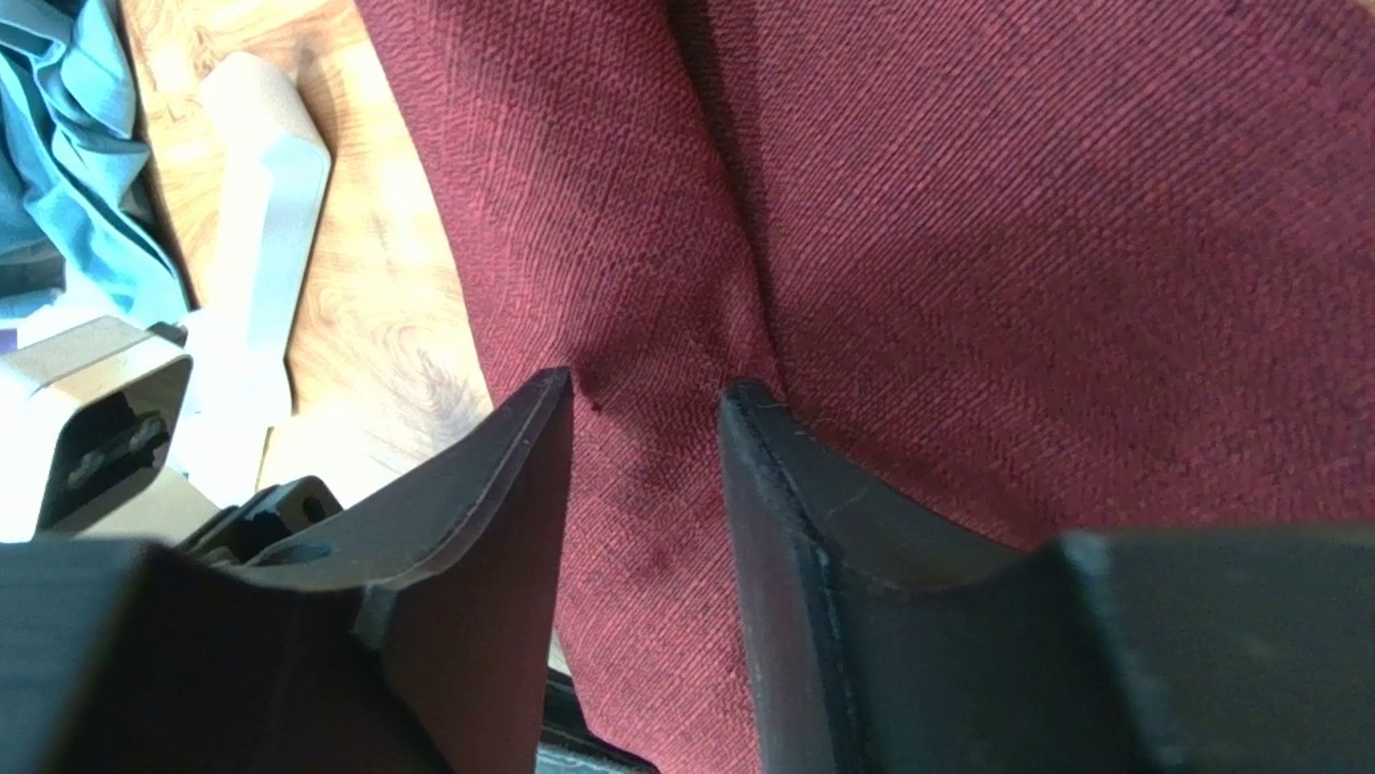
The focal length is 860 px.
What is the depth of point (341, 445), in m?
0.35
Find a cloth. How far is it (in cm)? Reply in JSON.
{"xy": [911, 132], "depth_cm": 11.0}
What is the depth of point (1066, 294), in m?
0.10
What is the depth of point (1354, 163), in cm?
7.9
